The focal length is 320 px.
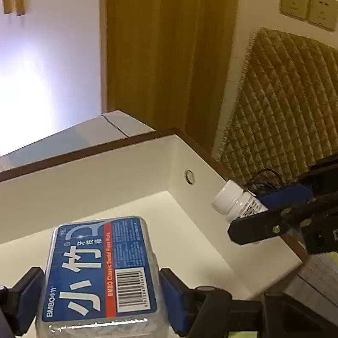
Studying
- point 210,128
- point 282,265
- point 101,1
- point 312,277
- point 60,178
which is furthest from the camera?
point 210,128

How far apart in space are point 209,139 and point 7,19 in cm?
77.8

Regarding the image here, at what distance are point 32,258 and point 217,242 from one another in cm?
24.6

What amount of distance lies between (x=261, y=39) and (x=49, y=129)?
0.684 metres

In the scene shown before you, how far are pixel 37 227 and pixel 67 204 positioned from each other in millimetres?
52

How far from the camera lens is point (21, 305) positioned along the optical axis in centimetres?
9.3

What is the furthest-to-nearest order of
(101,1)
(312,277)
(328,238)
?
(101,1) > (312,277) > (328,238)

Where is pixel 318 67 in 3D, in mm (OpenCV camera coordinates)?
(404, -268, 737)

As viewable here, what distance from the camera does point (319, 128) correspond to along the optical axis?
0.786 meters

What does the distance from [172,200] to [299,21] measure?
652mm

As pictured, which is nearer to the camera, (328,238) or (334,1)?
(328,238)

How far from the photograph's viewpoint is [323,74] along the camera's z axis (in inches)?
28.99

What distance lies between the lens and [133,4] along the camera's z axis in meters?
0.584

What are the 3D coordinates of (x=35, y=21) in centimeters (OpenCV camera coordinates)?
(-32.9, -40.1, 71.4)

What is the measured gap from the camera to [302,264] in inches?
10.97

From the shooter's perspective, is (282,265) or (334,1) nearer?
(282,265)

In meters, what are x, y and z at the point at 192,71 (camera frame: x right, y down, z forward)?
(0.072, -0.268, 0.849)

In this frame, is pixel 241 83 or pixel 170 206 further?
pixel 241 83

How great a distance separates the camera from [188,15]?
72.3 cm

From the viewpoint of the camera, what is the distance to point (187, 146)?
417 mm

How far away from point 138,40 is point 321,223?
23.35 inches

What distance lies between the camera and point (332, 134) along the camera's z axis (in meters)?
0.765

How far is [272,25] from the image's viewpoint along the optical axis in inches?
32.31
